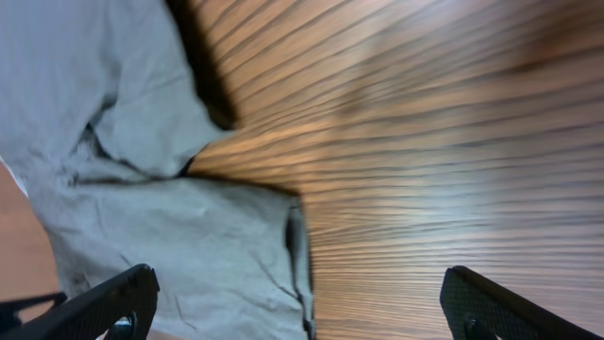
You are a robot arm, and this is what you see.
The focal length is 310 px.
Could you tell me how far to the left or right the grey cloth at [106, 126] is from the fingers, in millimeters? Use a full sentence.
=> Seen from the wrist camera, the grey cloth at [106, 126] is offset from the fingertips by 168 mm to the left.
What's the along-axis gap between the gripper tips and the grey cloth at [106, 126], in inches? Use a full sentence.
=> The forward distance from the fingertips along the gripper's pointing direction to the grey cloth at [106, 126] is 7.1 in.
